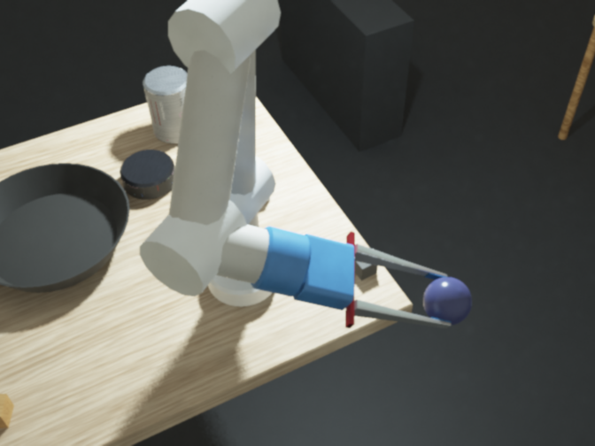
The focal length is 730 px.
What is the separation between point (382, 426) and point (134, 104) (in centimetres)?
147.5

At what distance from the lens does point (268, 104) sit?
2.61 meters

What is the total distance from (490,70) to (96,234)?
2.00 meters

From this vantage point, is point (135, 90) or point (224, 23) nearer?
point (224, 23)

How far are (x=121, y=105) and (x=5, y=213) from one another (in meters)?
1.56

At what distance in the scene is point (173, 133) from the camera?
1207mm

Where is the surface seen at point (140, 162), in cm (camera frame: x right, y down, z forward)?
(-24.7, -9.5, 115.1)

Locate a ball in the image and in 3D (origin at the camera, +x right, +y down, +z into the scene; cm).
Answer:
[447, 300], at (16.7, 8.6, 81.0)

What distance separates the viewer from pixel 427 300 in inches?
32.53

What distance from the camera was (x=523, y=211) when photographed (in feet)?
7.36

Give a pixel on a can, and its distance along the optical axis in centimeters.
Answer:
[166,101], 115.7 centimeters

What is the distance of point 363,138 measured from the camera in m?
2.40

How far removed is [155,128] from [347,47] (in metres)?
1.15

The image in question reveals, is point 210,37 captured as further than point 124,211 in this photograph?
No

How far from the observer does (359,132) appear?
237.7 cm

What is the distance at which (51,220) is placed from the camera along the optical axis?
111.5 cm

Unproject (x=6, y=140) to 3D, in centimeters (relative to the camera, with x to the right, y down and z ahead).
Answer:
(-99.3, -28.3, 250.9)

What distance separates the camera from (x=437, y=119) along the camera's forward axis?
2.54 metres

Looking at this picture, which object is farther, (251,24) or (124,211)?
(124,211)
